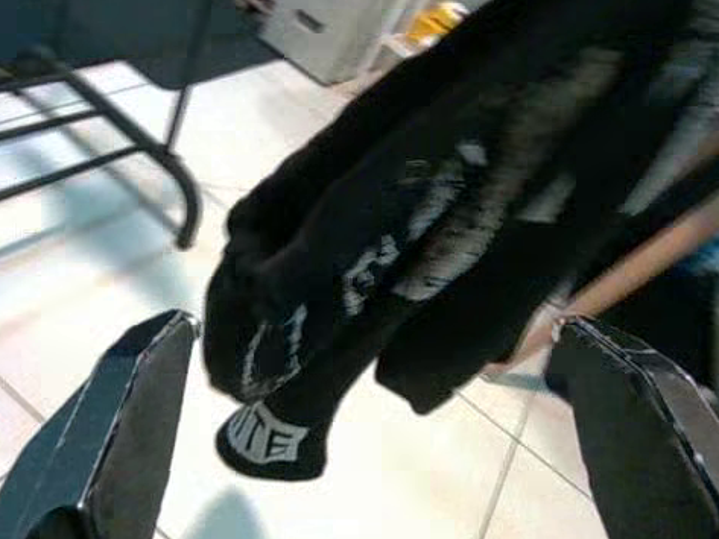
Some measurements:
* **depth at the surface at column 43, row 441:** 0.073 m.
* **the surface at column 43, row 441–the surface at column 82, row 274 distance:** 0.970 m.
* **the surface at column 22, row 333 vs the surface at column 584, row 378 nearer camera:** The surface at column 584, row 378.
* **lens-to-surface at column 693, row 451 distance:** 0.078 m.
* **the surface at column 82, row 274 depth value:** 0.956 m.
